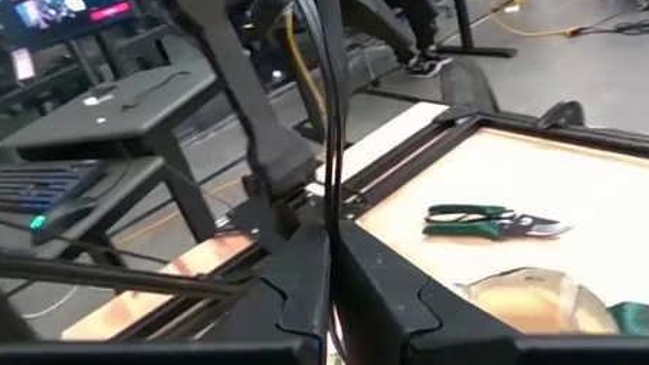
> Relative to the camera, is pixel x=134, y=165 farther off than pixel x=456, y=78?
No.
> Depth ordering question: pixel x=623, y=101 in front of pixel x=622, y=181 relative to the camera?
No.
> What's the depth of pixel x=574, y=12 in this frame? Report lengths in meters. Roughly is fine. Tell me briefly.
The z-distance from the camera to pixel x=574, y=12 is 3.6 metres.
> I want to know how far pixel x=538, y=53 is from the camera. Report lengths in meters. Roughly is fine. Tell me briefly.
The camera is separated from pixel x=538, y=53 by 3.2 metres.
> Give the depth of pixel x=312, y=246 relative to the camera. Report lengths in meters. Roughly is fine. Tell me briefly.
Seen from the camera, pixel x=312, y=246 lies at a depth of 0.1 metres.
